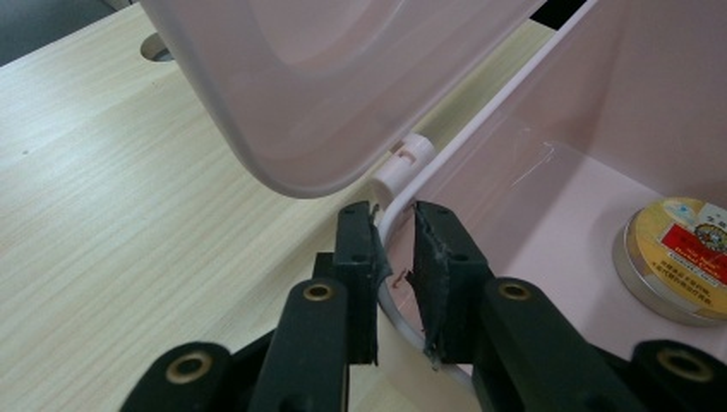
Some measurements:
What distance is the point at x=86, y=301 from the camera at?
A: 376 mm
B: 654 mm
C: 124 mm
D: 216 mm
D
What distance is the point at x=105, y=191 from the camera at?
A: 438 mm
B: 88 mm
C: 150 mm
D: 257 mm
D
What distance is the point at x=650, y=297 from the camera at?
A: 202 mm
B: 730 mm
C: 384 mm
A
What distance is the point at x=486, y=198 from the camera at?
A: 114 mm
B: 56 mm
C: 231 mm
C
